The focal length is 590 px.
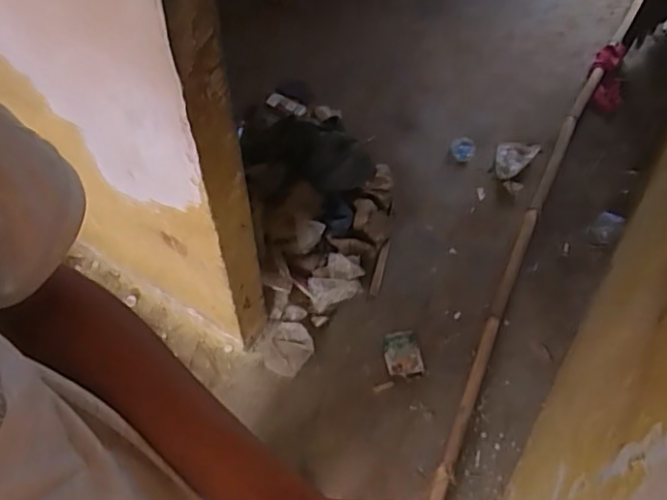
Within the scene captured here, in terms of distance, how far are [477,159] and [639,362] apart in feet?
3.414

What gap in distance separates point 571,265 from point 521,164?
343 millimetres

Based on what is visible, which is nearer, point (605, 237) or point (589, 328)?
point (589, 328)

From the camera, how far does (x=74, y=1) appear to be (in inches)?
28.59

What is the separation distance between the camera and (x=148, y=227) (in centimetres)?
122.1

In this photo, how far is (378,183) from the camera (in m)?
1.690

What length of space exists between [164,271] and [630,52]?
167.8 cm

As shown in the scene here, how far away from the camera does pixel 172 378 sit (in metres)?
0.428

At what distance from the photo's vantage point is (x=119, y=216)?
1.237 metres

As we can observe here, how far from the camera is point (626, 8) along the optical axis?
2.189m

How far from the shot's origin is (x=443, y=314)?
1.605 m

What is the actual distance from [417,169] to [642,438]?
1.171m

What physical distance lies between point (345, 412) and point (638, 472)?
859 mm

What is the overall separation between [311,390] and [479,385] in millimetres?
425

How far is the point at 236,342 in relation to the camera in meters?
1.487

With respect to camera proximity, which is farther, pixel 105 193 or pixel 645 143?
pixel 645 143

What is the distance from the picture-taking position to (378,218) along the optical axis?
1682 mm

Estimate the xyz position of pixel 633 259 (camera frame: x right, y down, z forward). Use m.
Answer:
(0.666, 0.021, 1.317)

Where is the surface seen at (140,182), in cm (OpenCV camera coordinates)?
(-35.0, -12.2, 106.3)

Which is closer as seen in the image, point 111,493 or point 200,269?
point 111,493

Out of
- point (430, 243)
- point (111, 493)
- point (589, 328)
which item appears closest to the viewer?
point (111, 493)

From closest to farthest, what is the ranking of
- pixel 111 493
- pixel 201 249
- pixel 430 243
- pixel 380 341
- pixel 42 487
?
pixel 42 487
pixel 111 493
pixel 201 249
pixel 380 341
pixel 430 243

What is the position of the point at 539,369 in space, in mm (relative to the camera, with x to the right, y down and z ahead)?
(540, 314, 1553)
